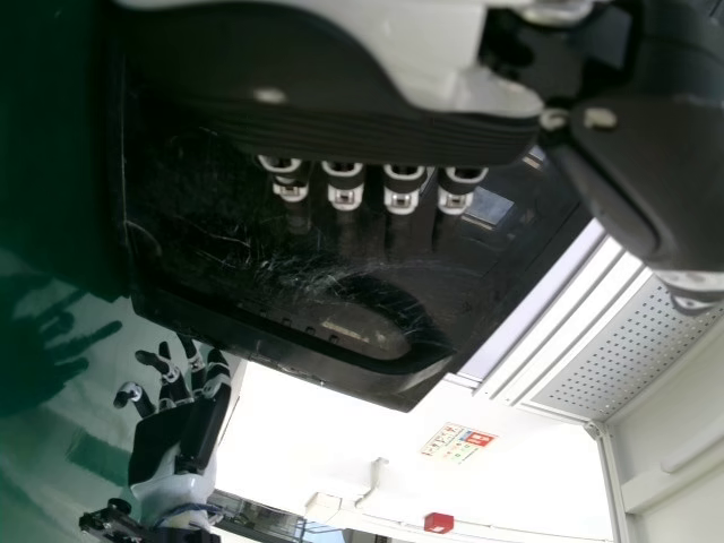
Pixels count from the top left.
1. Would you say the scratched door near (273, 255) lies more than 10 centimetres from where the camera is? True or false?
true
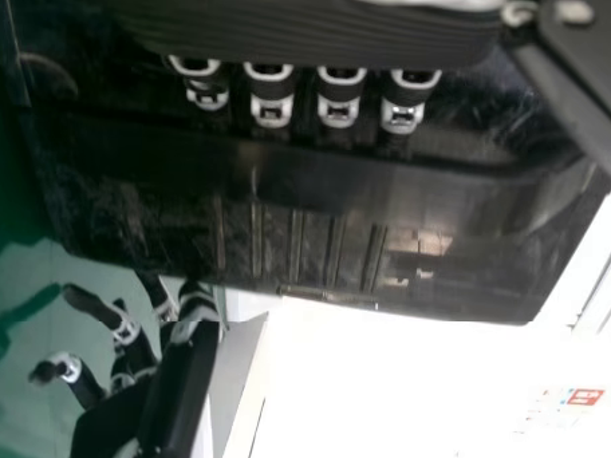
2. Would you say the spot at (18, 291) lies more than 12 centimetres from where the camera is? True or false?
true
